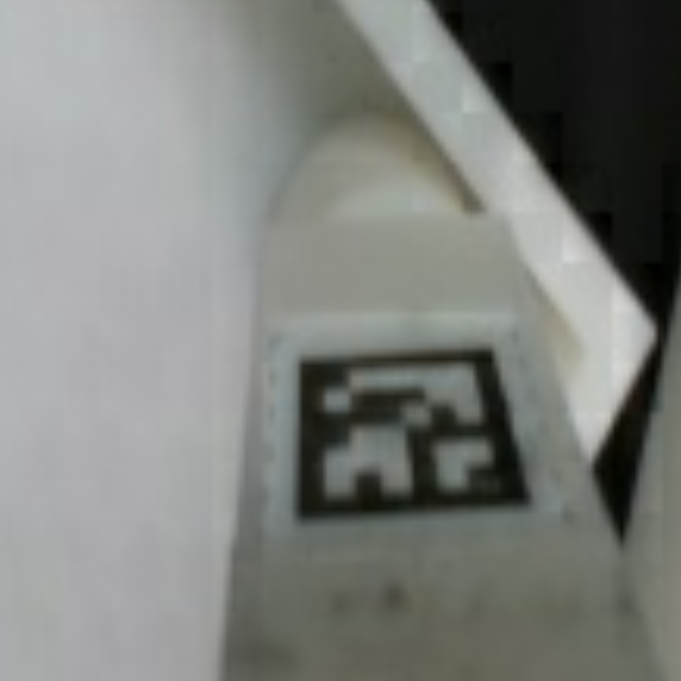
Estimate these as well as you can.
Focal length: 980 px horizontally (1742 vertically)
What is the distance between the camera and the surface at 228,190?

Depth: 15.1 centimeters.

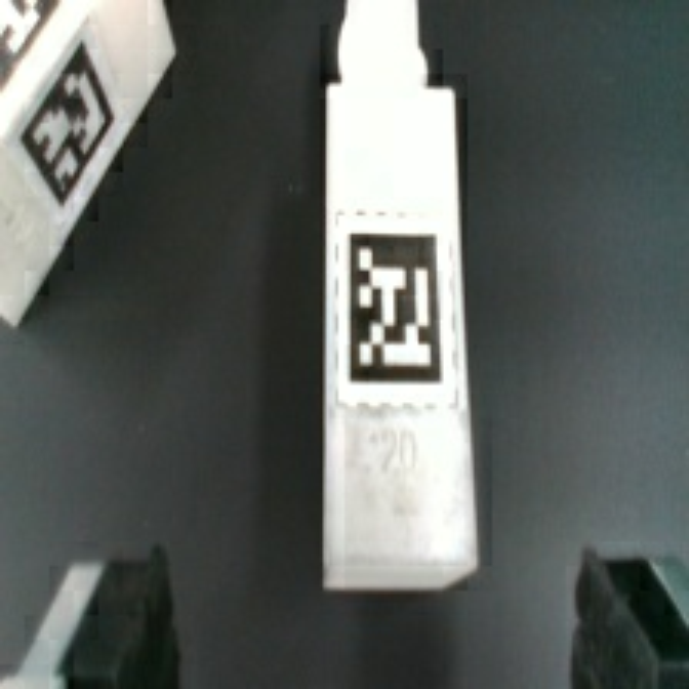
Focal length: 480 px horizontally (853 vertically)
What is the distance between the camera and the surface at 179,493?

Depth: 12.5 centimeters.

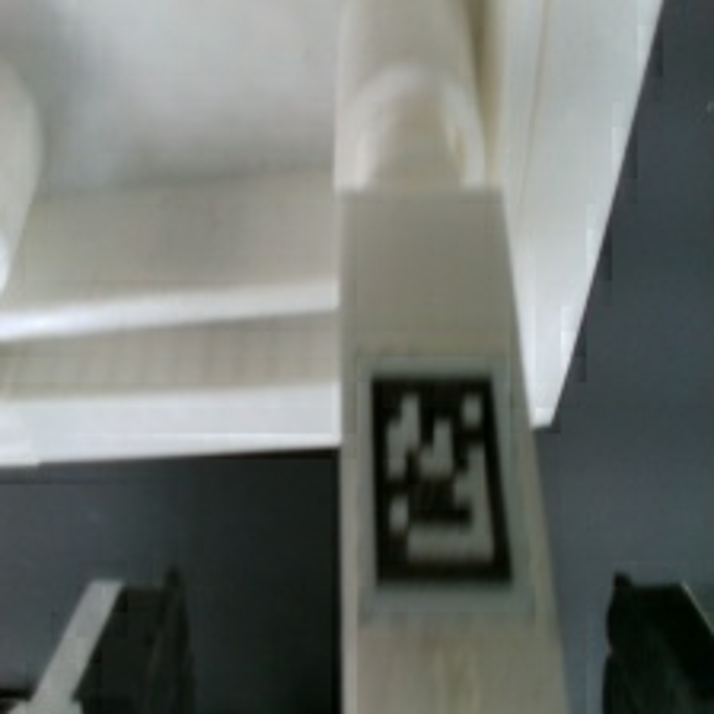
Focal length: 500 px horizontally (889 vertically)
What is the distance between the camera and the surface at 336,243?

Depth: 13.8 centimeters.

